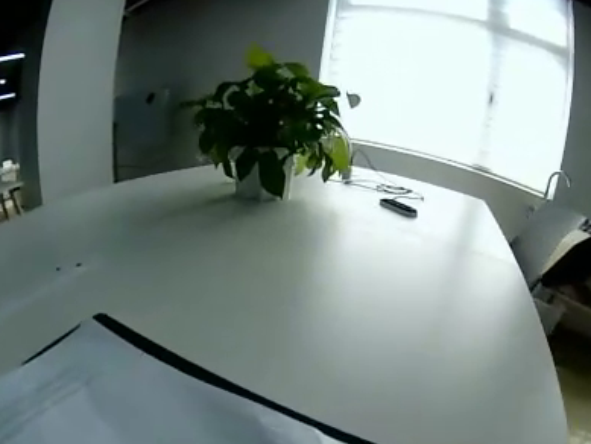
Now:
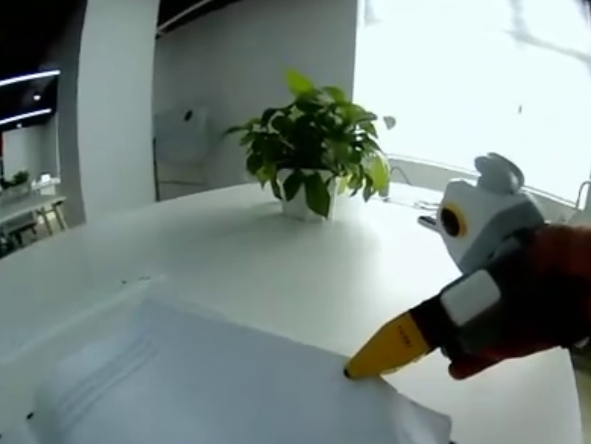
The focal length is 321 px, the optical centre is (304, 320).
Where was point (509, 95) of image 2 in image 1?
[481, 84]
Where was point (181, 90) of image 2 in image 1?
[145, 73]
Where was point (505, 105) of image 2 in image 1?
[475, 94]
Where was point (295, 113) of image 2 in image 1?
[253, 88]
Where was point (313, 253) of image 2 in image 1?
[266, 235]
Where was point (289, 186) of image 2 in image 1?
[241, 164]
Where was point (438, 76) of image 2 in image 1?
[408, 63]
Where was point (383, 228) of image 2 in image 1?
[343, 211]
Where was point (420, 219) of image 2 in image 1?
[382, 202]
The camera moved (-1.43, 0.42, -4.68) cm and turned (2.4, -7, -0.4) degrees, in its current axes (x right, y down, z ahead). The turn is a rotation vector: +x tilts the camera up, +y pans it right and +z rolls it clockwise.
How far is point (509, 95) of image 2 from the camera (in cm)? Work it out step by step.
Same point in image 1: (481, 84)
Lens distortion: too large to triangulate
Depth ≈ 139.3 cm
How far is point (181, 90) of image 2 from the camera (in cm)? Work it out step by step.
Same point in image 1: (145, 73)
Lens distortion: too large to triangulate
Depth ≈ 251.5 cm
